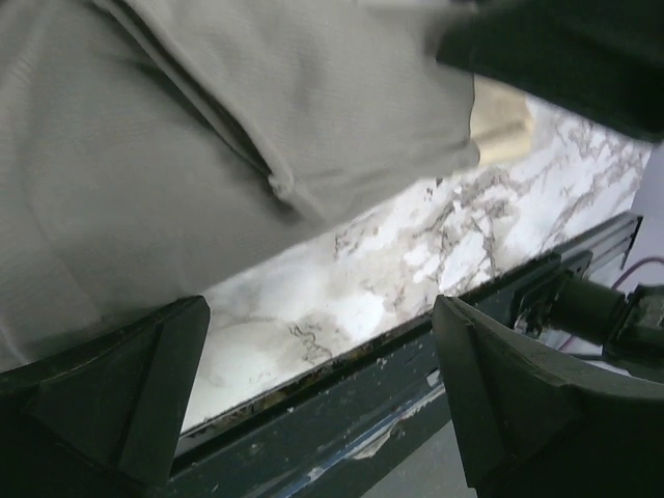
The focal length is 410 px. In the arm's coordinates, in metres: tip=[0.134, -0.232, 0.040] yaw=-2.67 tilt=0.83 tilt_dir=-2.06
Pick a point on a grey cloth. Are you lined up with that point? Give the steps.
Grey cloth: pixel (160, 118)
Going straight down, the gripper lands at: (267, 274)
Error right in the image: about -0.034 m
Error up in the image: about 0.066 m
Image right, in the arm's axes = (cos(yaw), sin(yaw)) = (cos(-2.67), sin(-2.67)) = (-0.891, -0.454)
Image up, in the arm's axes = (-sin(yaw), cos(yaw)) = (0.454, -0.891)
Move = error right * image right + error up * image up = -0.034 * (-0.891, -0.454) + 0.066 * (0.454, -0.891) = (0.060, -0.043) m
Target = tip + move = (0.134, -0.232) + (0.060, -0.043) = (0.194, -0.275) m
Distance to move = sqrt(0.060^2 + (-0.043)^2) = 0.074 m
Lined up (within 0.02 m)? 0.074 >= 0.02, so no
